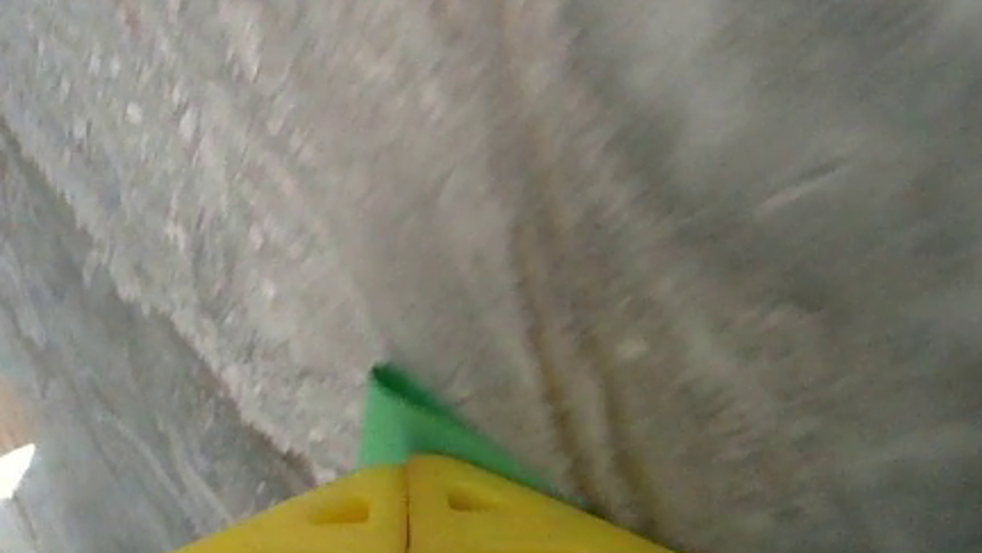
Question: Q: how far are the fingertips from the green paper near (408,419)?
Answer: 9 mm

